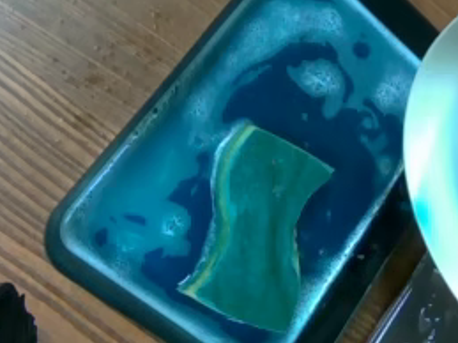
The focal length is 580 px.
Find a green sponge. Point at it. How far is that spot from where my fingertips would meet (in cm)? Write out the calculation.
Where the fingertips would meet: pixel (310, 313), depth ≈ 9.5 cm
Green sponge: pixel (259, 230), depth ≈ 37.9 cm
Ahead = object depth - fingertip depth = 37.9 - 9.5 = 28.4 cm
Right of the fingertips ≈ -3.7 cm
Down from the fingertips ≈ 4.6 cm
Total distance = √(ahead² + right² + down²) = √(28.4² + (-3.7)² + 4.6²) = 29.0 cm
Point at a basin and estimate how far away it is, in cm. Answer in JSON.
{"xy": [129, 190], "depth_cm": 35.3}
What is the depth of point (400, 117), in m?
0.43
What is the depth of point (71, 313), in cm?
33.9
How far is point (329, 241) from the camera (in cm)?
40.1
